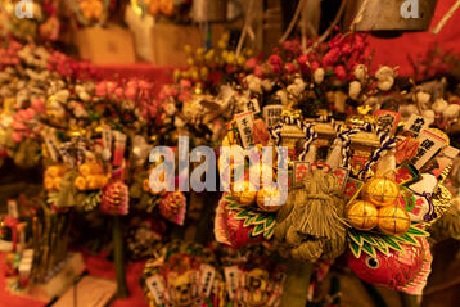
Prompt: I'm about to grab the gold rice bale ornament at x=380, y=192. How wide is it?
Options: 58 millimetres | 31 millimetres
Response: 31 millimetres

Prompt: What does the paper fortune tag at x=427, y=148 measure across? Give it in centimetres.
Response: 2.1 centimetres

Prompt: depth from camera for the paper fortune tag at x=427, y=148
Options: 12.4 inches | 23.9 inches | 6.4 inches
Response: 12.4 inches

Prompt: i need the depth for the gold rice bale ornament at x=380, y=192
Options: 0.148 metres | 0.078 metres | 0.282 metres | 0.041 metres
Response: 0.282 metres

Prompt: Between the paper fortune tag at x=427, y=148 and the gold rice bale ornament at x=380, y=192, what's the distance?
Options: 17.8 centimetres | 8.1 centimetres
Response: 8.1 centimetres

